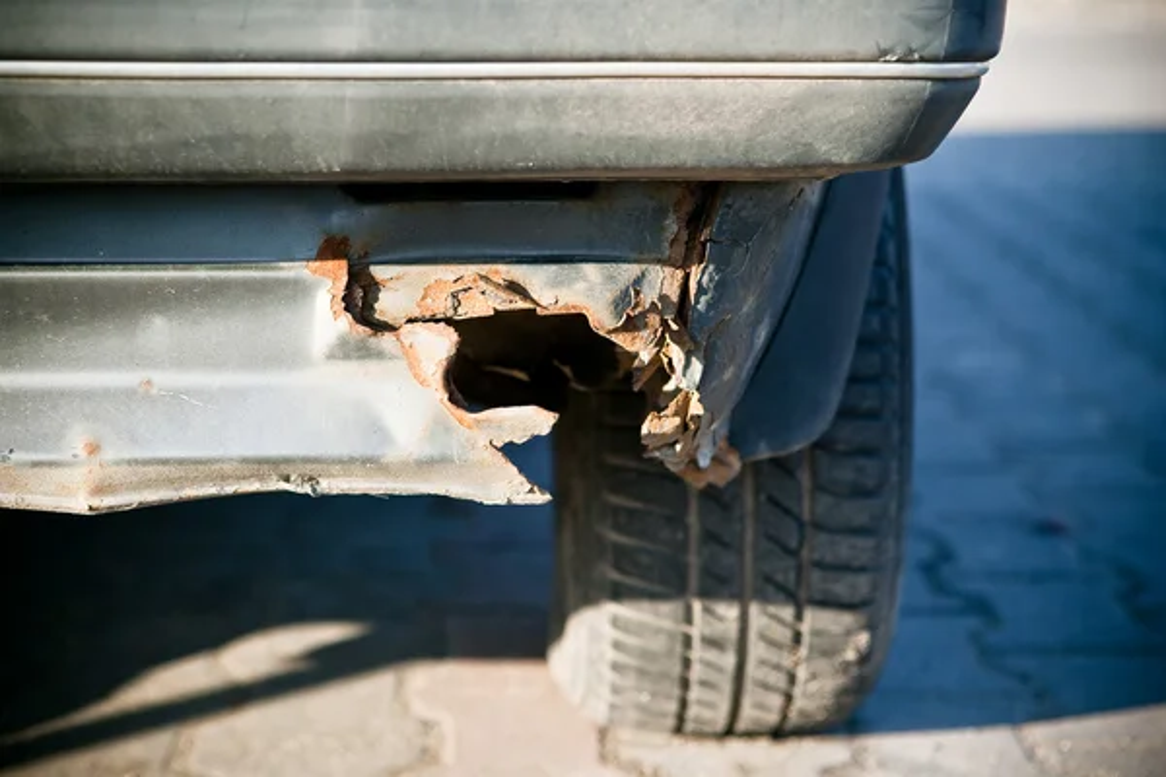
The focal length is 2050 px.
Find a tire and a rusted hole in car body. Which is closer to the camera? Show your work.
Tire: at (741, 554), depth: about 106.6 cm
Rusted hole in car body: at (529, 360), depth: about 92.2 cm
Compare the depths: 92.2 < 106.6
Closer to the camera: rusted hole in car body
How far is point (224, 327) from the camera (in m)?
0.803
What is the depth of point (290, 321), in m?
0.801
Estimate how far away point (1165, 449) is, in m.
1.600
